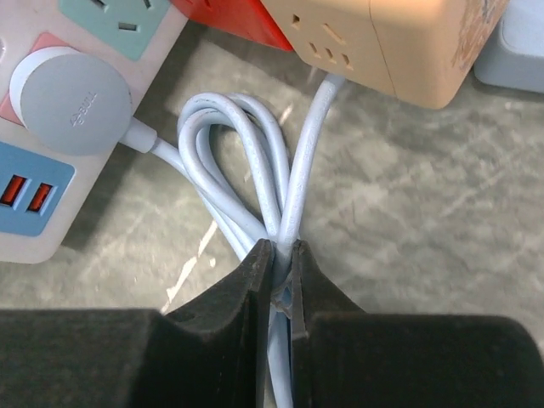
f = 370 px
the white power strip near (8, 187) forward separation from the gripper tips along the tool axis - 9 mm
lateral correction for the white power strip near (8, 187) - 101 mm left
